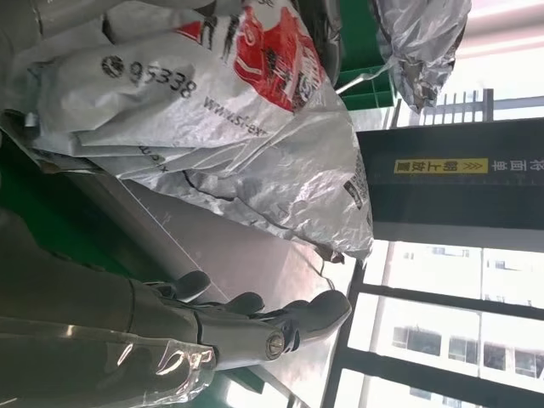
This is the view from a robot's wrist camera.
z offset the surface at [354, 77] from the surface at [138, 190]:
30 centimeters
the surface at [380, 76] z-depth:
52 centimeters
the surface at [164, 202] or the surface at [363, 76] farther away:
the surface at [363, 76]
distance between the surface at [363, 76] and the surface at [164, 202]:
38 centimeters
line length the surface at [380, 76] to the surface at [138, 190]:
42 centimeters
